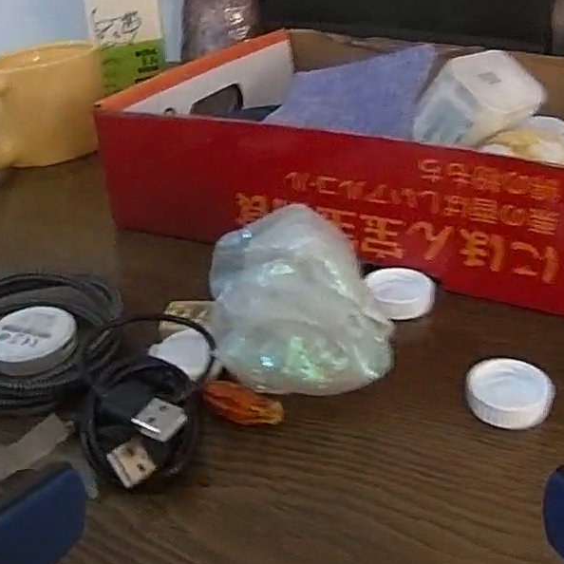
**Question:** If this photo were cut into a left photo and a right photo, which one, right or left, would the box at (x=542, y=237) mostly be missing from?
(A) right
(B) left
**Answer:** (B) left

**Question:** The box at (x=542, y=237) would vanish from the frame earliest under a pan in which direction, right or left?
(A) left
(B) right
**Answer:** (A) left

